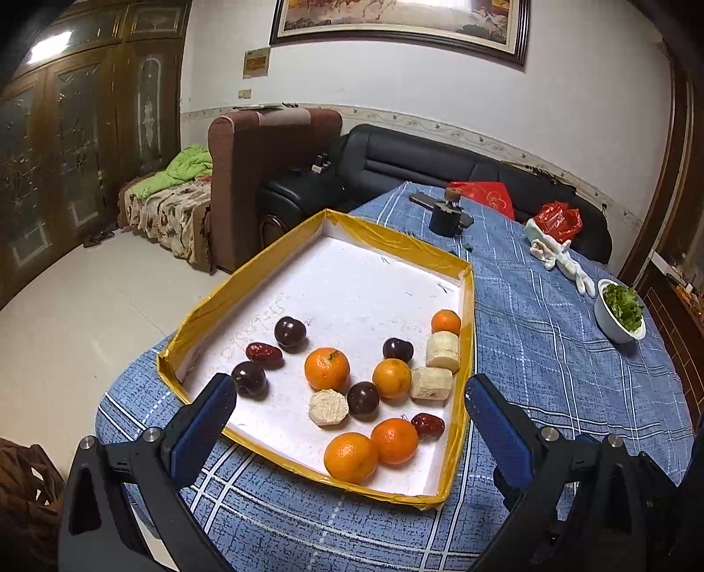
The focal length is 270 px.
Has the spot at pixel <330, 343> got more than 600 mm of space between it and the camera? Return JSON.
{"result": false}
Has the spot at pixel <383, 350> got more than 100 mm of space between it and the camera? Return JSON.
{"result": true}
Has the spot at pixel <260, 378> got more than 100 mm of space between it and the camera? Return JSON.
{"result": true}
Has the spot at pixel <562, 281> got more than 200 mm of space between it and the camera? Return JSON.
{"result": true}
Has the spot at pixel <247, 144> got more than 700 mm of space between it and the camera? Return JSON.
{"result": true}
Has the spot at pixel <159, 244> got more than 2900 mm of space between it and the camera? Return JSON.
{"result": false}
